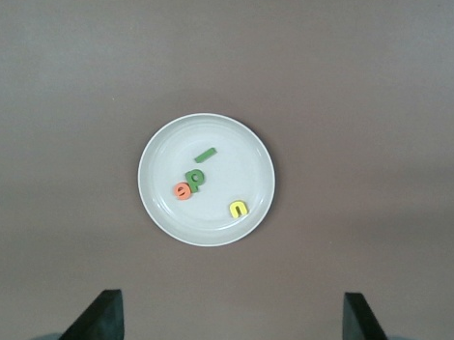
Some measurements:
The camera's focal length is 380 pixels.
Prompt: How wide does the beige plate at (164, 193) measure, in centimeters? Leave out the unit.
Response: 19.9

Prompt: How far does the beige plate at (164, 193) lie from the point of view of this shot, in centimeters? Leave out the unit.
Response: 56.3

